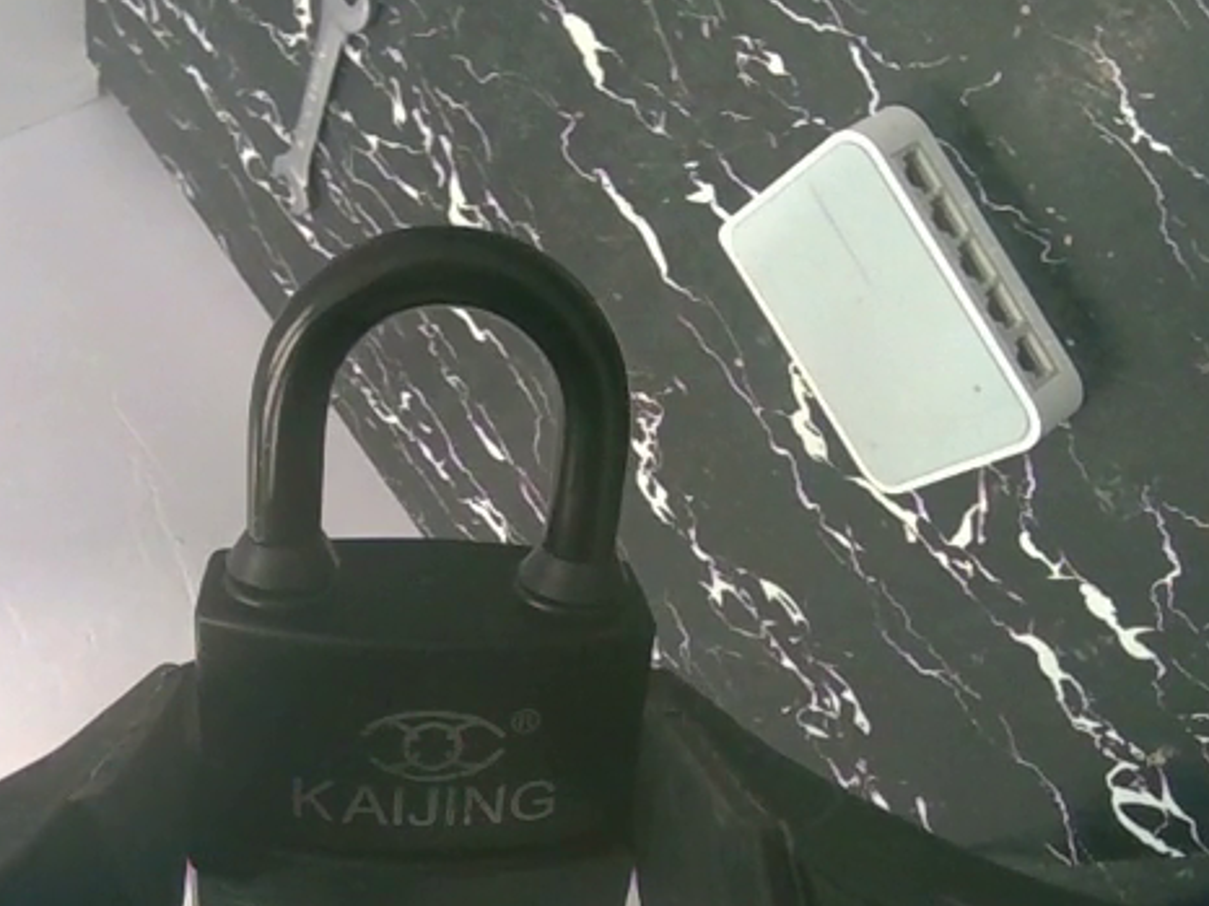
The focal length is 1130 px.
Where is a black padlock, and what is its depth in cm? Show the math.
Pixel: (424, 668)
Edges: (201, 591), (644, 600)
Span in the image = sqrt((644 - 201)**2 + (600 - 591)**2) = 443 px
Real span ~ 5.2 cm
Depth = focal length * real span / span in the image = 1130 * 5.2 / 443 = 13.3 cm
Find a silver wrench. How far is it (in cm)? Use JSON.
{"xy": [341, 19], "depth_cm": 51.1}
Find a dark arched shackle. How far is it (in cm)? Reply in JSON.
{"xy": [416, 268], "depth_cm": 11.6}
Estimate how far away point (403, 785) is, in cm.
13.0
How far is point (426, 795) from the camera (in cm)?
13.1
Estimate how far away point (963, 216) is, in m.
0.310
